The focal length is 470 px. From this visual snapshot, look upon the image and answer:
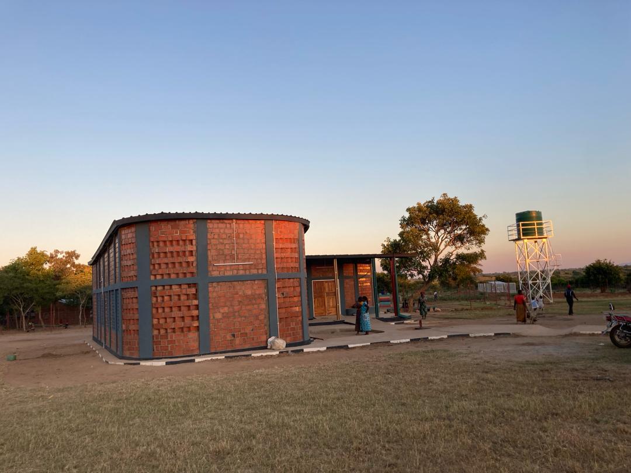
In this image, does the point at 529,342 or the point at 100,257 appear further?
the point at 100,257

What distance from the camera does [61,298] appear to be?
42000 mm

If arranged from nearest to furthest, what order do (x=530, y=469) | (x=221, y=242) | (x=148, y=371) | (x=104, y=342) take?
(x=530, y=469), (x=148, y=371), (x=221, y=242), (x=104, y=342)

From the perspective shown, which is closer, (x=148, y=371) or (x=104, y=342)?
(x=148, y=371)

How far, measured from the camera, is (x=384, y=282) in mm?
53969

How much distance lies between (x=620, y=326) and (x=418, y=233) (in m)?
24.5

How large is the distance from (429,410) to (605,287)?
50.3m

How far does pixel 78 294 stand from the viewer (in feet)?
124

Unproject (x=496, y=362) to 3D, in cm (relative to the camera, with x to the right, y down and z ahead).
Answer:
(434, 303, 1118)

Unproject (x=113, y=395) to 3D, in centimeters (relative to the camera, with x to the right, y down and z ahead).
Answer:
(-418, 329, 965)

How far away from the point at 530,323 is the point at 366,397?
49.7 ft

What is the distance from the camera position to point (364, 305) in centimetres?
2045

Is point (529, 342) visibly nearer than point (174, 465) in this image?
No

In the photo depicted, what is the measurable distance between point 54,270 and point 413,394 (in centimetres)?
4274

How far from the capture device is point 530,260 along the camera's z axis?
36000mm

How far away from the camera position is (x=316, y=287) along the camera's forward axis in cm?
2947

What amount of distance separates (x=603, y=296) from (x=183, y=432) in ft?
143

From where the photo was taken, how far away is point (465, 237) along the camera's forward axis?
37.7 metres

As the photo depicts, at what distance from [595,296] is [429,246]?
56.0ft

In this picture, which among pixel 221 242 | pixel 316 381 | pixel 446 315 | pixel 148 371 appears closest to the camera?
pixel 316 381

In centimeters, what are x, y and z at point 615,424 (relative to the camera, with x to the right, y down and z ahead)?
(391, 245, 609)

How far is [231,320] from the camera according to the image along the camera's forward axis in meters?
15.8

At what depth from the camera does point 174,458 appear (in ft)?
18.6
